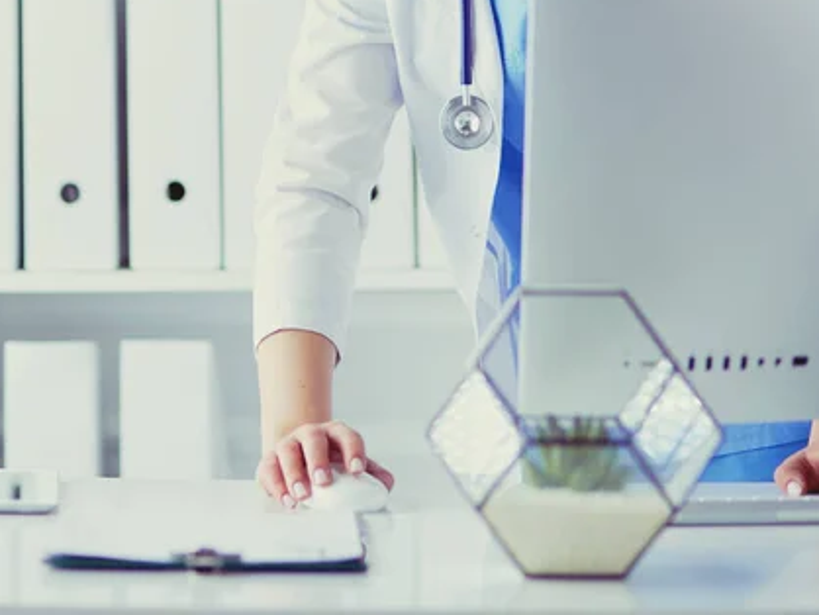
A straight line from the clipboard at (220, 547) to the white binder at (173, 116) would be 4.1 feet long.
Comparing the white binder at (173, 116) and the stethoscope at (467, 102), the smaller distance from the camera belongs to the stethoscope.
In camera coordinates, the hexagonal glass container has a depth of 5.4 feet.
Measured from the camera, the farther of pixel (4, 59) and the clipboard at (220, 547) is pixel (4, 59).
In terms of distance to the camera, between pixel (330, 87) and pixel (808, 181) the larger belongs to pixel (330, 87).
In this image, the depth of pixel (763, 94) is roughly 5.5 feet.
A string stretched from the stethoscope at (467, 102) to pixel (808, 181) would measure 2.0 feet.
